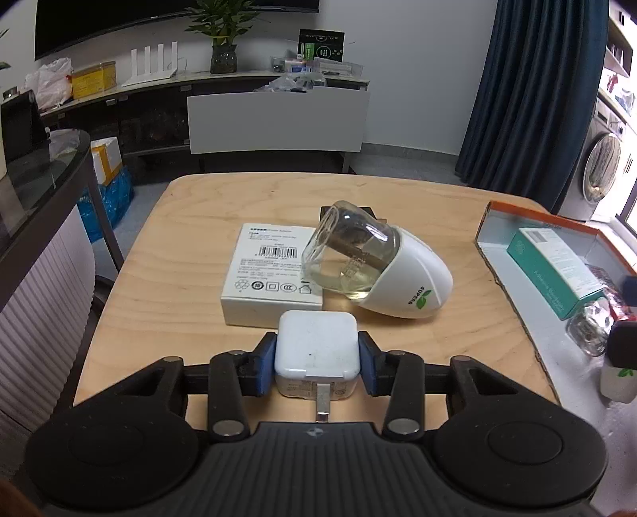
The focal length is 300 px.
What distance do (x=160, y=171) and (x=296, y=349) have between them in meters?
1.30

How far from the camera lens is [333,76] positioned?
3.022 feet

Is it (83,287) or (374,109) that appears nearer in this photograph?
(83,287)

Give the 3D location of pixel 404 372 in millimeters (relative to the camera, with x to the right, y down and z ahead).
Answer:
(28, 33, 89)

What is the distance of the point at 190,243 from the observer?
23.7 centimetres

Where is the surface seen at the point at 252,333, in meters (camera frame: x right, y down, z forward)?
(-0.040, 0.038, 0.178)

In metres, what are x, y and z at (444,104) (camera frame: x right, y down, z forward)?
(0.686, -0.896, 1.308)

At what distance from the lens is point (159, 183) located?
1062 millimetres

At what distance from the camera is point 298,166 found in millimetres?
1228

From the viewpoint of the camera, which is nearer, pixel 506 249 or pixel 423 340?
pixel 423 340

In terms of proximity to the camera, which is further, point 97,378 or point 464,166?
point 464,166

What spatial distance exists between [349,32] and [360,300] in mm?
1384

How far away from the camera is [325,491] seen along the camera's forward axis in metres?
0.04

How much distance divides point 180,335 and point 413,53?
153.7 centimetres

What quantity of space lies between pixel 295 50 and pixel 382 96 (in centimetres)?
48.9

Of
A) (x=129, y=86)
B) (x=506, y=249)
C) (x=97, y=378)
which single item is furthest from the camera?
(x=129, y=86)

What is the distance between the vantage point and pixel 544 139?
84.6 cm

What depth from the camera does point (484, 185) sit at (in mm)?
1234

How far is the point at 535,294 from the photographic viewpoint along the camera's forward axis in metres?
0.23

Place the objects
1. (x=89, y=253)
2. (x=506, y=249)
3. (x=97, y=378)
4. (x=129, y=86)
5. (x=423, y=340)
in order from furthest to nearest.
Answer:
(x=129, y=86)
(x=89, y=253)
(x=506, y=249)
(x=423, y=340)
(x=97, y=378)

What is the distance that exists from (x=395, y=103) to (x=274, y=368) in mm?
1532

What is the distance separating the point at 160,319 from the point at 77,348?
0.23 metres

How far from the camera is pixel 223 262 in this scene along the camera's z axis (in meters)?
0.22
